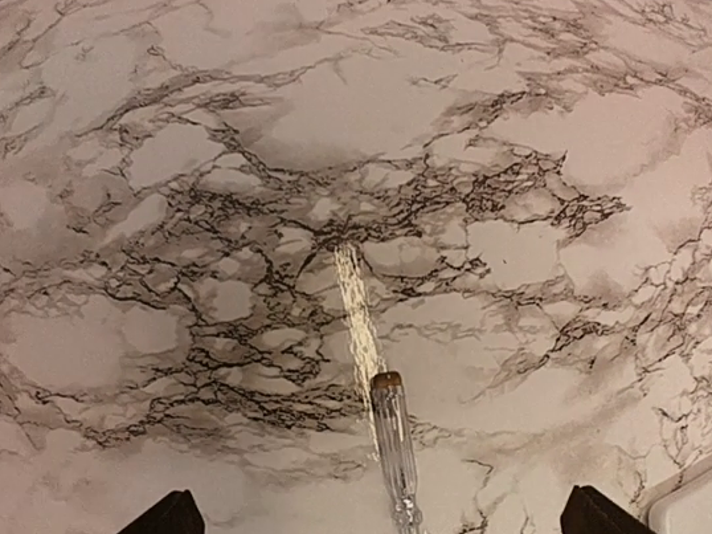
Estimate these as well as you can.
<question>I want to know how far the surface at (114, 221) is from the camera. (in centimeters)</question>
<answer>22.6 centimetres</answer>
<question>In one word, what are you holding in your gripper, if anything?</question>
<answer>Nothing</answer>
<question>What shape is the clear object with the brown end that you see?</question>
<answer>It is long and thin, like a rod.</answer>
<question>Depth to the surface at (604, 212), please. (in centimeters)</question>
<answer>25.7 centimetres</answer>
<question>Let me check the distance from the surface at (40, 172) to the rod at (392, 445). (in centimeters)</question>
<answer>26.4 centimetres</answer>
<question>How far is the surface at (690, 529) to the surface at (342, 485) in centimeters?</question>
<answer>20.5 centimetres</answer>
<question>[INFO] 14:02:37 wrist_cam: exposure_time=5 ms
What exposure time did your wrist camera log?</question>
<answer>5 ms</answer>
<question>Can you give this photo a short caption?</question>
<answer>Clear rod on a marbled surface</answer>
